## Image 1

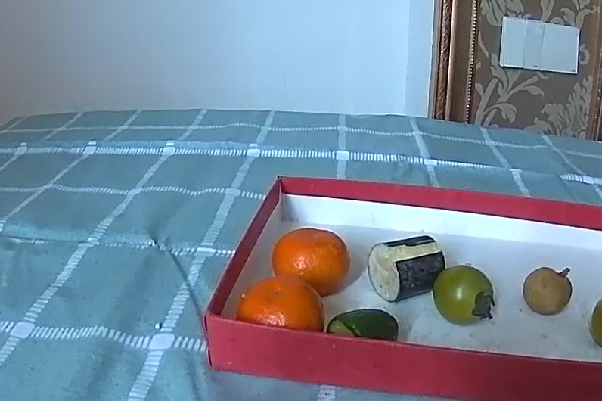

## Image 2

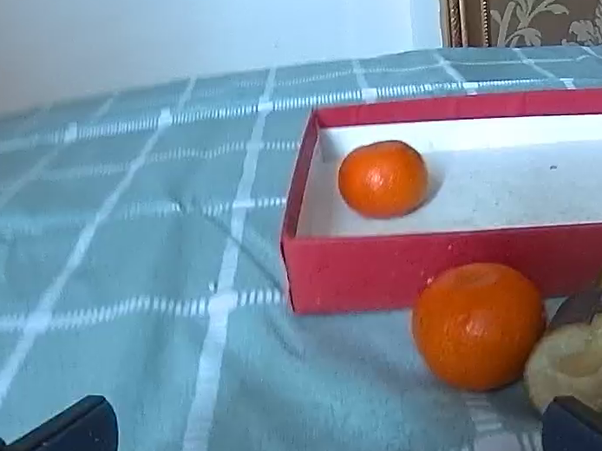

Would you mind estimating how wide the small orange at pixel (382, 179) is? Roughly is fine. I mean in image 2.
approx. 5 cm
